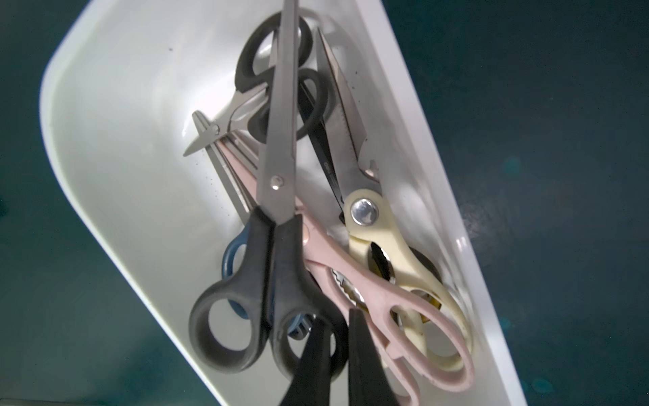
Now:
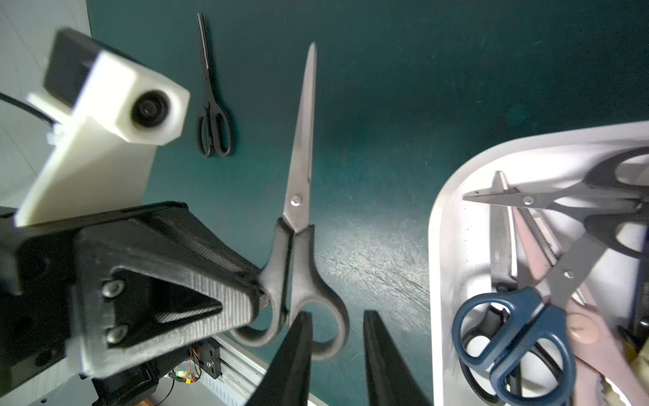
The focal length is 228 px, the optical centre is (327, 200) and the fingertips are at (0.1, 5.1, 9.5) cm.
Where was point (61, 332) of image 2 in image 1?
out of view
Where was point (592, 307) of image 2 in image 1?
[300, 208]
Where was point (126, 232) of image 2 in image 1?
out of view
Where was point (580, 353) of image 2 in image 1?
[306, 254]
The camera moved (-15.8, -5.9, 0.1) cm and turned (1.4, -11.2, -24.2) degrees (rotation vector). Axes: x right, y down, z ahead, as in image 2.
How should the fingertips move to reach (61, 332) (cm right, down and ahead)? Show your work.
Same point in image 1: out of view, so can't triangulate
Depth ≈ 9.6 cm
Right of the camera ≈ -11.3 cm
Down from the camera ≈ 5.2 cm
Offset = (right, down, depth) - fingertips = (-11.3, 5.2, 9.6) - (0.1, 5.1, 9.5) = (-11.4, 0.1, 0.1) cm
Would the fingertips close on that exact spot? no
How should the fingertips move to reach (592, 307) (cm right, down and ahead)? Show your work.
Same point in image 1: (300, 208)
Lens distortion: small
With the camera's turn undone = (300, 208) rotated by (-1.4, 11.2, 24.2) degrees = (341, 211)
Disparity in x = 341 - 592 = -251 px
Pixels from centre = 341 - 327 = 14 px
Depth = (focal length · move right - pixels from centre · move ahead) / disparity = (228 · (-15.8) - 14 · 0.1) / (-251) = (-3602.4 - 1.4) / (-251) = -3603.8 / (-251) = 14.4 cm
Right of the camera ≈ 16.8 cm
Down from the camera ≈ 6.3 cm
Offset = (right, down, depth) - fingertips = (16.8, 6.3, 14.4) - (0.1, 5.1, 9.5) = (16.7, 1.2, 4.9) cm
Would the fingertips close on that exact spot? no
